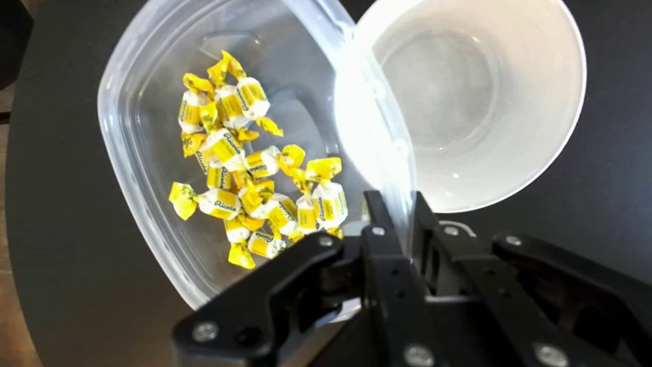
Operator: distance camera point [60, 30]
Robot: Around 331 mm
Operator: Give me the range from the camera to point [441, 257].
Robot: Around 124 mm
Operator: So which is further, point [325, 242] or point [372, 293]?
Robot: Point [325, 242]
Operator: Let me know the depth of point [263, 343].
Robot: Around 86 mm
